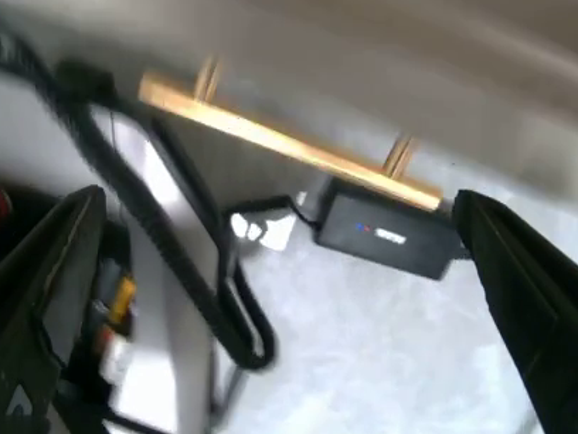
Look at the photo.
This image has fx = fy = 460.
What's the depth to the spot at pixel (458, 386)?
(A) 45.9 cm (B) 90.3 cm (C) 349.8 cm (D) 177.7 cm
B
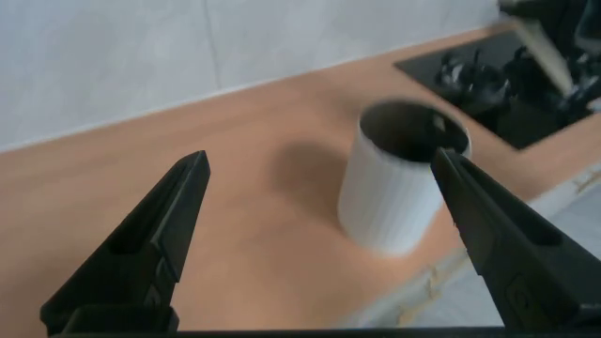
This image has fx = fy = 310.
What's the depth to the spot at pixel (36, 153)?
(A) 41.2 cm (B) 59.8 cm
B
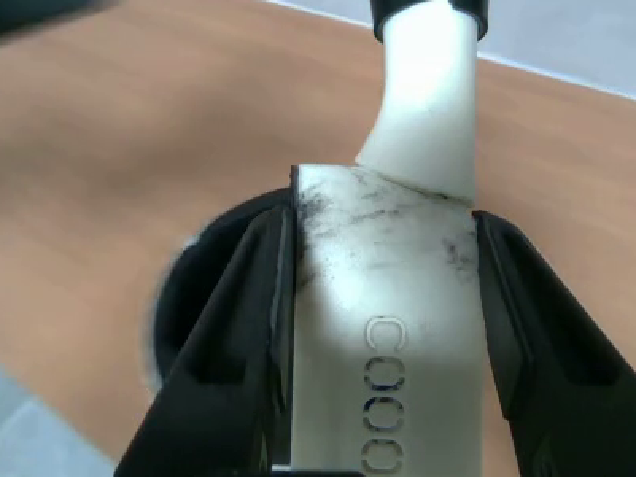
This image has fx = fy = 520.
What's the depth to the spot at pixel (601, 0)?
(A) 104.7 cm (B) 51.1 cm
B
